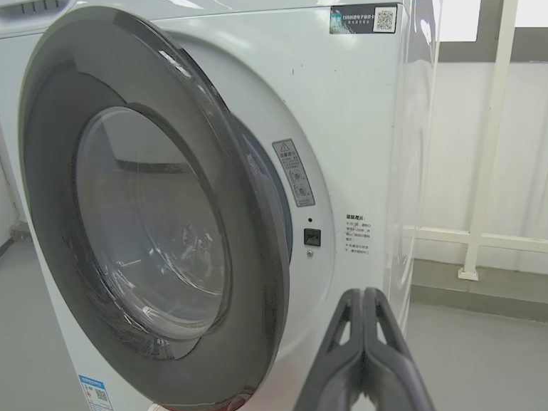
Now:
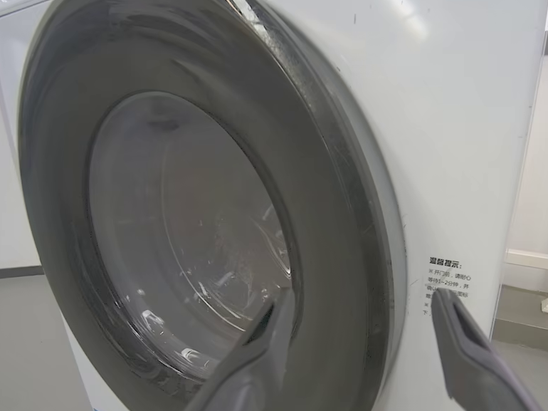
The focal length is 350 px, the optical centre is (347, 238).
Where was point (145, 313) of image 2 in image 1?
[129, 280]
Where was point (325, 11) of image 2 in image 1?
[266, 59]
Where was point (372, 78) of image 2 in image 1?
[297, 102]
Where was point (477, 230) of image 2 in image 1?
[365, 193]
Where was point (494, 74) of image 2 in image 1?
[365, 102]
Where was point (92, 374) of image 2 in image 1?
[76, 342]
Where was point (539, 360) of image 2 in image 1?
[458, 316]
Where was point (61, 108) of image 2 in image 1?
[61, 117]
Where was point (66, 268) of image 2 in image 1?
[59, 247]
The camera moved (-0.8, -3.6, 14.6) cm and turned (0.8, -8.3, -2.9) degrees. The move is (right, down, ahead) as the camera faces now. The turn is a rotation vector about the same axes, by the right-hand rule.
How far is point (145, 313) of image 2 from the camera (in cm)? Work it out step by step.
Match in image 1: (129, 280)
Lens distortion: small
Without the rotation = (129, 280) rotated by (-0.8, 8.3, 2.9) degrees = (192, 273)
Shift in x = 192 − 145 = 47 px
Pixels from centre = 192 − 347 = -155 px
Depth = (focal length × move right − pixels from centre × move ahead) / shift = (350 × (-0.8) − (-155) × 14.6) / 47 = (-280 − (-2263)) / 47 = 1983 / 47 = 42.2 cm
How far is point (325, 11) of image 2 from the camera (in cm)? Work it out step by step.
Match in image 1: (266, 59)
Lens distortion: small
Without the rotation = (266, 59) rotated by (-0.8, 8.3, 2.9) degrees = (327, 66)
Shift in y = 66 − 11 = 55 px
Pixels from centre = 66 − 238 = -172 px
Depth = (focal length × move down − pixels from centre × move ahead) / shift = (350 × (-3.6) − (-172) × 14.6) / 55 = (-1260 − (-2511.2)) / 55 = 1251.2 / 55 = 22.7 cm
